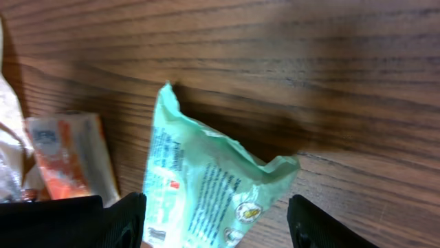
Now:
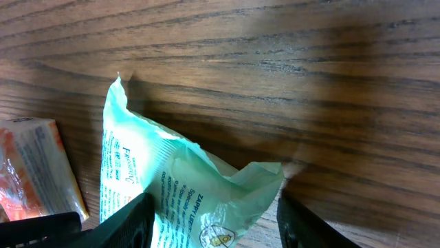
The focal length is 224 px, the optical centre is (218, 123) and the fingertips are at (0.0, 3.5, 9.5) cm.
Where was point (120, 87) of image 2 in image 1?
[170, 92]
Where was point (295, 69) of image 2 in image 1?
[312, 86]
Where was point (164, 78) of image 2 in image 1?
[205, 85]
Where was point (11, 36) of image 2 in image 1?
[67, 41]
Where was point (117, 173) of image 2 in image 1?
[163, 162]
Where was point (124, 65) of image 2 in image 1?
[170, 73]
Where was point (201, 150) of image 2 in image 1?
[240, 146]
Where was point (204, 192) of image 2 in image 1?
[242, 177]
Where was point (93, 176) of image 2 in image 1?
[128, 163]
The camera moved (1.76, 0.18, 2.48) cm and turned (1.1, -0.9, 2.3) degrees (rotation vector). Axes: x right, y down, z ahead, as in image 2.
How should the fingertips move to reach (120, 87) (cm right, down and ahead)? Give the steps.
In image 1: (170, 92)
Lens distortion: small
Without the rotation = (170, 92) rotated by (-1.1, 0.9, -2.3) degrees = (173, 98)
Parallax in x = 173 − 120 = 53 px
Pixels from centre = 173 − 218 = -45 px
Depth = (focal length × move right − pixels from centre × move ahead) / parallax = (224 × 1.76 − (-45) × 2.48) / 53 = (394.24 − (-111.6)) / 53 = 505.84 / 53 = 9.5 cm
Right of the camera = (x − centre x) × depth / focal length = (120 − 218) × 9.5 / 224 = -4.2 cm
Down from the camera = (y − centre y) × depth / focal length = (87 − 123) × 9.5 / 224 = -1.5 cm
Offset = (right, down, depth) − fingertips = (-4.2, -1.5, 9.5) − (0.0, 3.5, 9.5) = (-4.2, -5.0, 0.0) cm
Between the fingers? no
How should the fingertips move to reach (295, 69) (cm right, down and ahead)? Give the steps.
In image 1: (312, 86)
Lens distortion: small
Without the rotation = (312, 86) rotated by (-1.1, 0.9, -2.3) degrees = (314, 86)
Parallax in x = 314 − 295 = 19 px
Pixels from centre = 314 − 218 = 96 px
Depth = (focal length × move right − pixels from centre × move ahead) / parallax = (224 × 1.76 − 96 × 2.48) / 19 = (394.24 − 238.08) / 19 = 156.16 / 19 = 8.2 cm
Right of the camera = (x − centre x) × depth / focal length = (295 − 218) × 8.2 / 224 = 2.8 cm
Down from the camera = (y − centre y) × depth / focal length = (69 − 123) × 8.2 / 224 = -2.0 cm
Offset = (right, down, depth) − fingertips = (2.8, -2.0, 8.2) − (0.0, 3.5, 9.5) = (2.8, -5.5, -1.3) cm
Between the fingers? no
